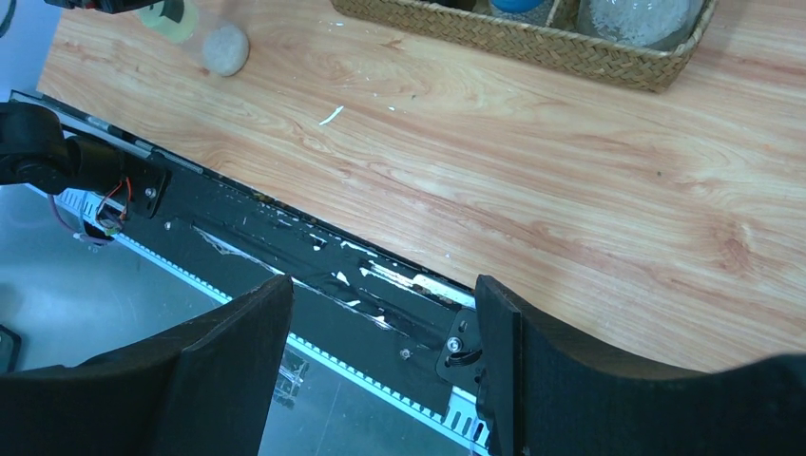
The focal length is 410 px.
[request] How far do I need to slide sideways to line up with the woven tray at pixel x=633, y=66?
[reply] 18.3cm to the right
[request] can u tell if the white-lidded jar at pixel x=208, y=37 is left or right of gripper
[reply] left
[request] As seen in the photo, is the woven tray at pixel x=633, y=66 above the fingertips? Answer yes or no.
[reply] yes
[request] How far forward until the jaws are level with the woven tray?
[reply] 21.0cm
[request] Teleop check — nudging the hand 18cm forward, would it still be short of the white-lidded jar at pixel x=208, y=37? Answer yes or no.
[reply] yes
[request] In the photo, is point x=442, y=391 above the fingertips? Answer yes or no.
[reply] no
